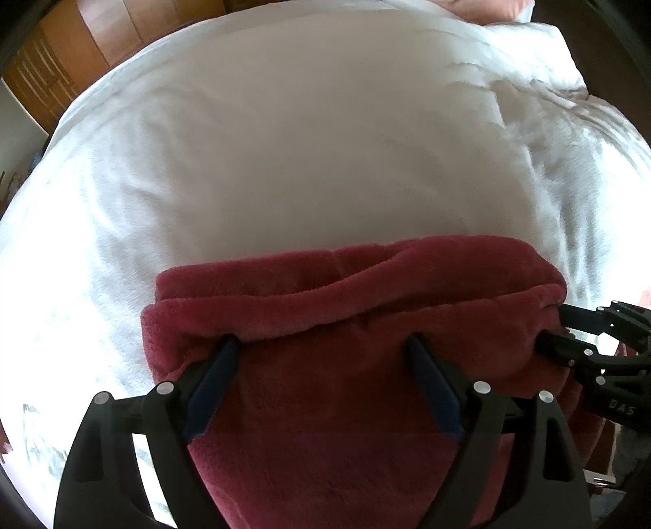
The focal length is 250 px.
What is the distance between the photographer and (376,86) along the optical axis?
212 mm

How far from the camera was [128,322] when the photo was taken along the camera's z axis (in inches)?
6.81

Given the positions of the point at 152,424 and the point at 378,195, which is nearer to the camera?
the point at 152,424

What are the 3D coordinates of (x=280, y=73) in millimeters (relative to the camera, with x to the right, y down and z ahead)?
(-48, -220, 215)

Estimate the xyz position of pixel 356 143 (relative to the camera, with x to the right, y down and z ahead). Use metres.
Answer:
(0.028, -0.106, 0.192)

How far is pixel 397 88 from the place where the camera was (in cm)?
21.2

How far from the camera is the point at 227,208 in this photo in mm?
182

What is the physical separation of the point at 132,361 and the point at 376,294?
8.59 inches

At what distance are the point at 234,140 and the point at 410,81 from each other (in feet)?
0.675

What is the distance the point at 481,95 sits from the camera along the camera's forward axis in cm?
21.8

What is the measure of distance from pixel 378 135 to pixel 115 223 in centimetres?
26.9

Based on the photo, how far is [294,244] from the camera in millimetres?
170

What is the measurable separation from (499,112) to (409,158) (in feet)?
0.610

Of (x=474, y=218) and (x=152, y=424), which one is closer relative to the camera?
(x=152, y=424)

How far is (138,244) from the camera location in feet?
0.603

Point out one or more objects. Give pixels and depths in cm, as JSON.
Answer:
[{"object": "white blanket", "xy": [309, 143], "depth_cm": 19.3}]

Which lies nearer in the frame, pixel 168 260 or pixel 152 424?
pixel 152 424

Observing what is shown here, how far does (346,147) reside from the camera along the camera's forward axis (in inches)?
7.52
